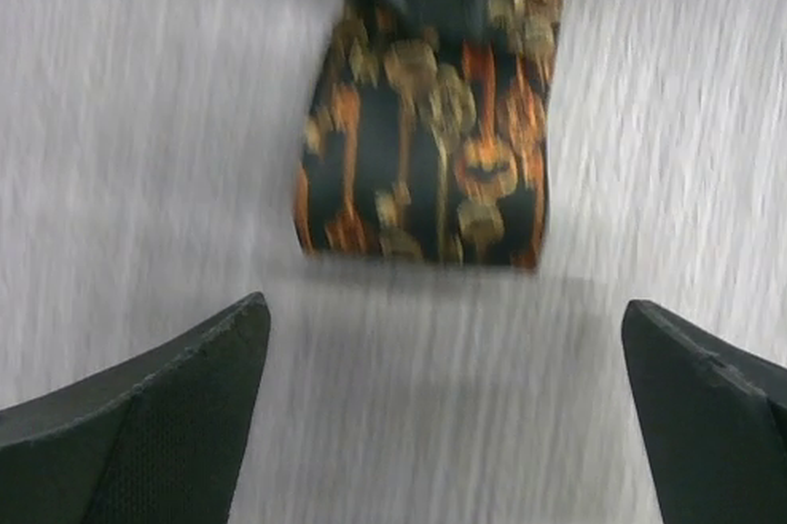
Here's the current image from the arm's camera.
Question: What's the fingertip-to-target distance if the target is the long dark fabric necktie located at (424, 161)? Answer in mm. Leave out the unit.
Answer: 36

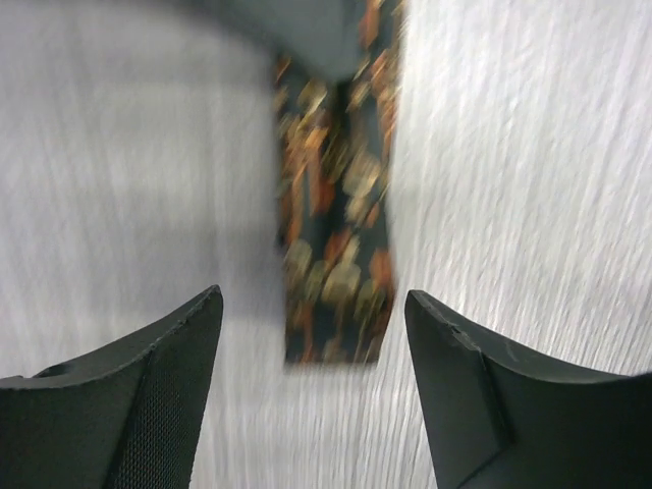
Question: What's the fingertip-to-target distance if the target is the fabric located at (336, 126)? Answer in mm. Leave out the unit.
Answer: 61

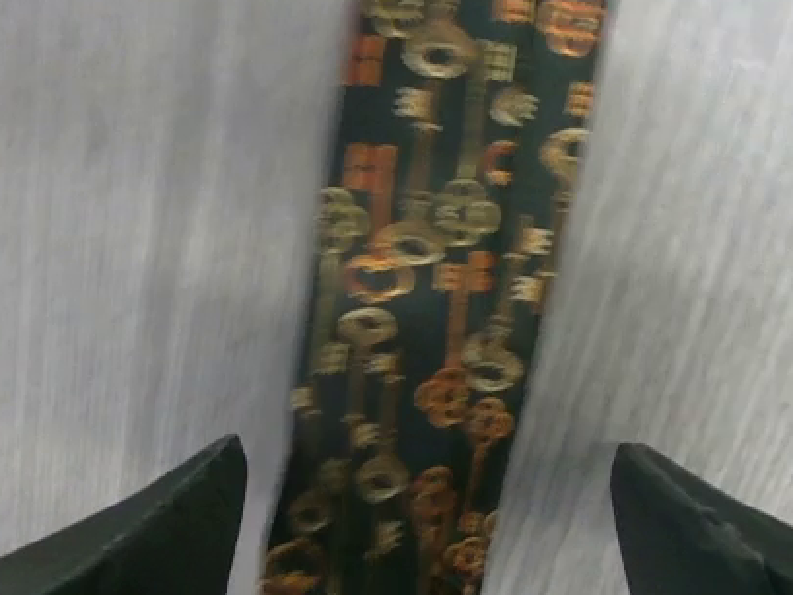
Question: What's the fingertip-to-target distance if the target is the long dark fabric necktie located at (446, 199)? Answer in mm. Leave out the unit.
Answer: 49

